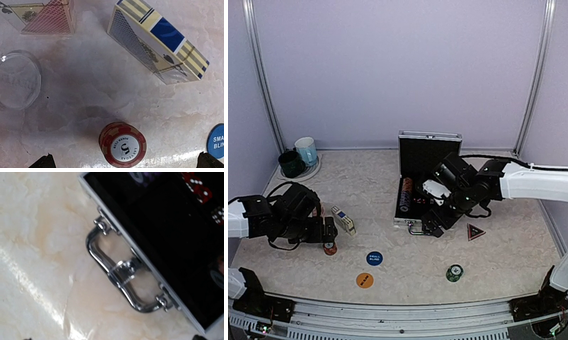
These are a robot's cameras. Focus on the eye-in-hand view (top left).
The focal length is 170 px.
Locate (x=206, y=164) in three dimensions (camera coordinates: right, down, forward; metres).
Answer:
(0.052, 0.045, 0.078)

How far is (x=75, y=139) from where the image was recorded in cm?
17.2

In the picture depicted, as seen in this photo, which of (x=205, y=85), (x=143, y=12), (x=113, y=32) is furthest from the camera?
(x=205, y=85)

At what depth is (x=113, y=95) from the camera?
18.1 centimetres

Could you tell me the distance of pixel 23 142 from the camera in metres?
0.165

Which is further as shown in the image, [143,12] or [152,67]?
[152,67]

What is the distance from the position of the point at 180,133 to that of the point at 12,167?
0.658 ft

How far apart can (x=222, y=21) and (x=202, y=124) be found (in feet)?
0.509

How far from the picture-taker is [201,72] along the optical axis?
0.411 feet

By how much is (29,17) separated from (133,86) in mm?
125

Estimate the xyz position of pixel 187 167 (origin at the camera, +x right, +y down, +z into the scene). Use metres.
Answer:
(0.093, 0.107, 0.185)

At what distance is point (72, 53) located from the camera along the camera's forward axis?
0.179 m

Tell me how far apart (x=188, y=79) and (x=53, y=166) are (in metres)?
0.125

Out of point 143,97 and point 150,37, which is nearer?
point 150,37

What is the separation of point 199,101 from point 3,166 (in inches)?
9.86

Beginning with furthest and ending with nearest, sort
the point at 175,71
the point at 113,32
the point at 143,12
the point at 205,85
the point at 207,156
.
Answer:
the point at 205,85
the point at 113,32
the point at 175,71
the point at 143,12
the point at 207,156

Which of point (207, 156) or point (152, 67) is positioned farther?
point (152, 67)

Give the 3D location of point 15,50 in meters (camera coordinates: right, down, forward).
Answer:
(-0.109, -0.037, 0.171)

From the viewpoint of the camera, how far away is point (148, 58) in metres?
0.161

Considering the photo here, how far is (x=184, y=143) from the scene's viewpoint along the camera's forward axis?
0.187 m

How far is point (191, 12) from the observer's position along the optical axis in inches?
7.97

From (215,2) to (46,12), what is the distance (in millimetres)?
239

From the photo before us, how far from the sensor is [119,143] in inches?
5.68
